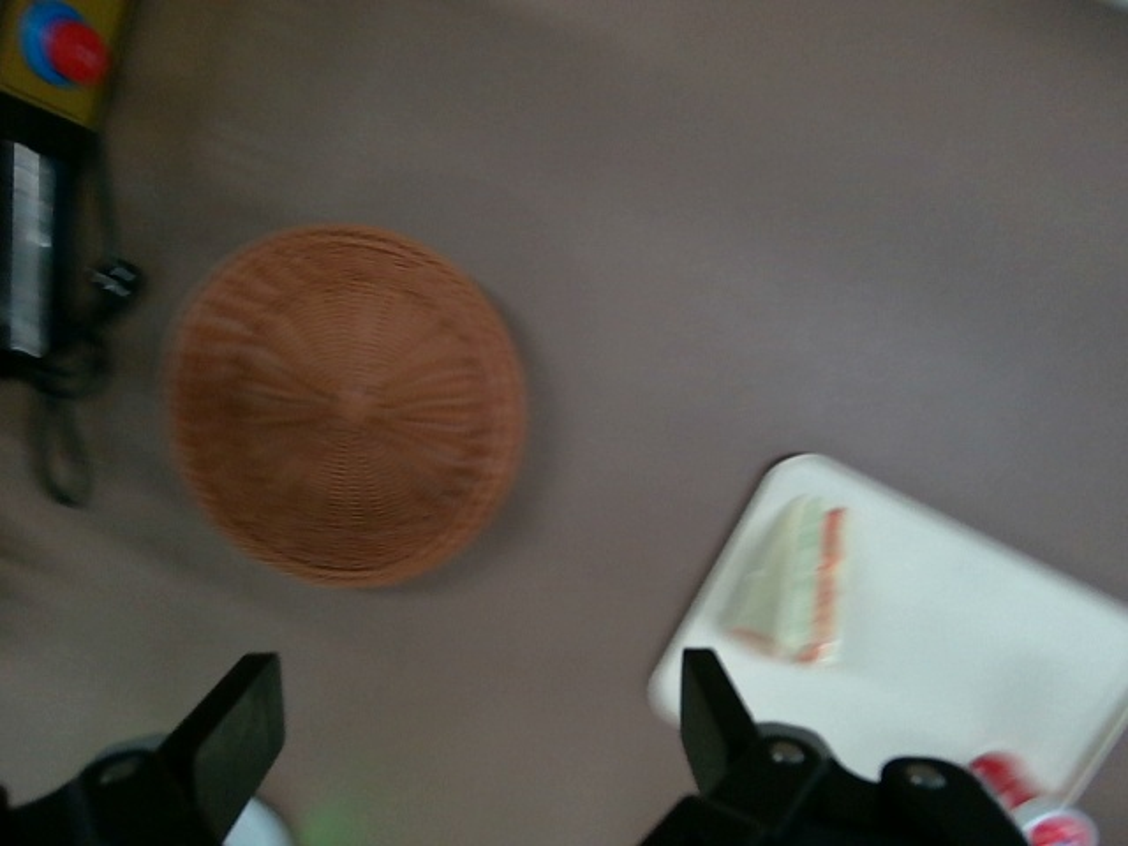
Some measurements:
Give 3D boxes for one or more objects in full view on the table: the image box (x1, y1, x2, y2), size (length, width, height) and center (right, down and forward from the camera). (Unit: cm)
1. round brown wicker basket: [169, 226, 525, 585]; [28.4, 28.2, 5.6]; [-17.7, -1.2, 57.8] cm

